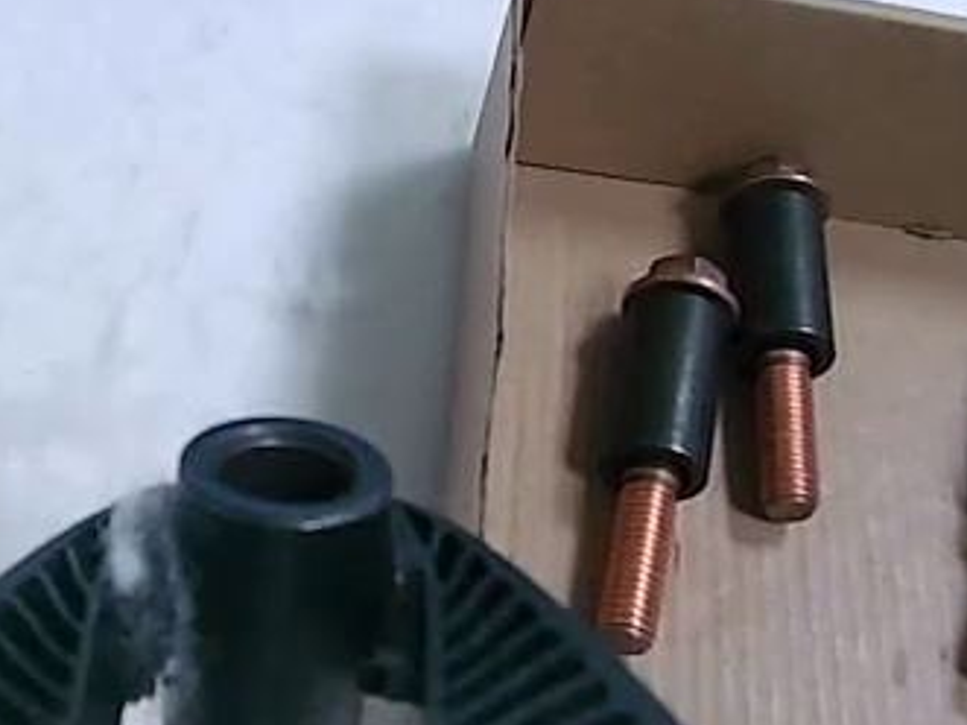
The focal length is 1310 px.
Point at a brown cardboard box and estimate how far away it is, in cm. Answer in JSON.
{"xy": [825, 65], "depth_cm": 23.9}
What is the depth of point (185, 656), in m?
0.121
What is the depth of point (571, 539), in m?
0.223
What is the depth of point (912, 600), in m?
0.223
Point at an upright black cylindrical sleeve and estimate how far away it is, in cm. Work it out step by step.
Position in the image: (276, 662)
Edge pixels: (171, 627), (392, 641)
Size in pixels = sqrt((392 - 171)^2 + (641 - 627)^2) = 221 px
Physical size ≈ 2.0 cm
Distance from the camera = focal length * physical size / size in pixels = 1310 * 2.0 / 221 = 11.9 cm
